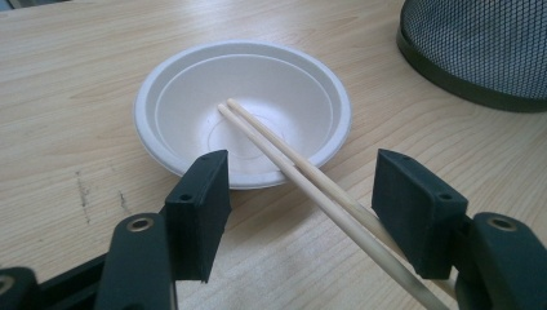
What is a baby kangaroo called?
A joey.

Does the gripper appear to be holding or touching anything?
The chopsticks pass between and behind the gripper's fingers, but it isn't clear whether it is touching them.

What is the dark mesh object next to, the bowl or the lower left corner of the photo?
It is nearer the bowl.

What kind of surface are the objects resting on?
A light wood-grain tabletop.

Depth to the surface at (194, 150), please.
7.4 in.

Can you tell how far the white paper bowl seen at (278, 83) is from the camera?
8.4 in.

distance from camera to the surface at (430, 78)?
10.8 in.

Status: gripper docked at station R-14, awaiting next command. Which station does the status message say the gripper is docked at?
The gripper is docked at station R-14.

If you stretched a string from the surface at (367, 102) straight to the surface at (18, 125), how long would it be?
10.8 in.

